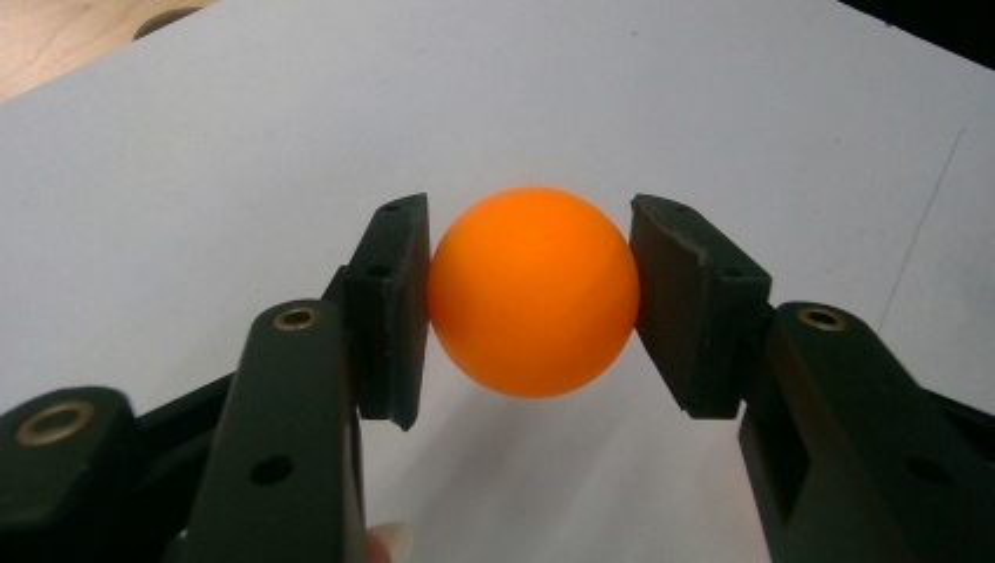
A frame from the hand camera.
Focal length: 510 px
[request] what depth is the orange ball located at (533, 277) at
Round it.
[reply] Approx. 9cm
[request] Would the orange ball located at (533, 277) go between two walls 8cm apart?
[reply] Yep
